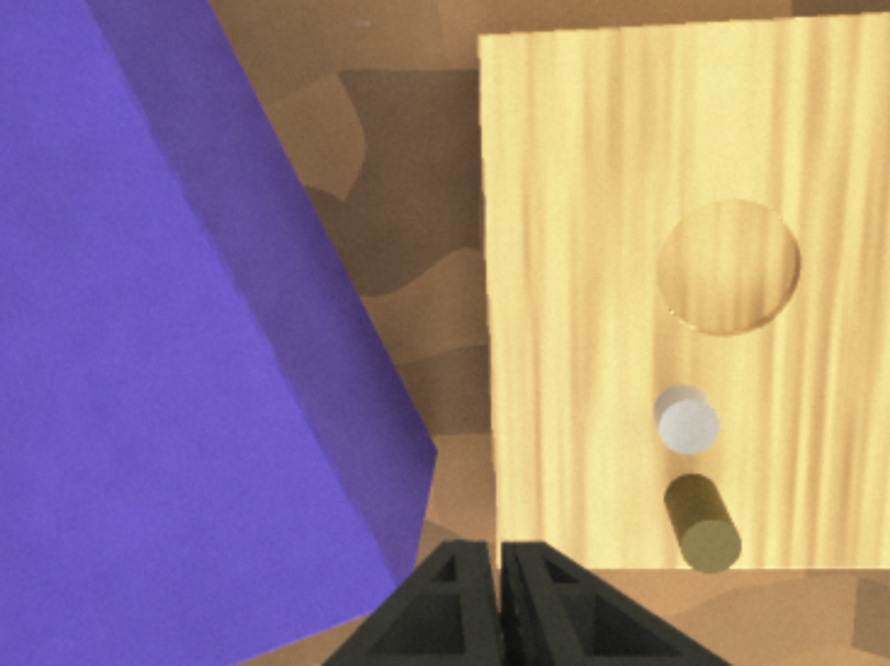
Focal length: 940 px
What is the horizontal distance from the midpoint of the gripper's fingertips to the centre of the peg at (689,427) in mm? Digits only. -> 40
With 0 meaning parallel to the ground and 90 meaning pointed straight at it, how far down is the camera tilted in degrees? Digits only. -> 74
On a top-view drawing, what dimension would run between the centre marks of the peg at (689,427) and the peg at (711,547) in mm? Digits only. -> 21
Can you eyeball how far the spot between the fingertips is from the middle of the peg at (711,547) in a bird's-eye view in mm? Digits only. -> 49
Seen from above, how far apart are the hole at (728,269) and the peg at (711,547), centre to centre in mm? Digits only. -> 53
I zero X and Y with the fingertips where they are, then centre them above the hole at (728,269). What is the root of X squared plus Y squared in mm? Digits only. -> 56
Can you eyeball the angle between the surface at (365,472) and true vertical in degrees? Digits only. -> 0
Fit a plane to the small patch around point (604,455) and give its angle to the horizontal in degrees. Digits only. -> 0
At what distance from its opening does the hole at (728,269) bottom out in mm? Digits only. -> 4
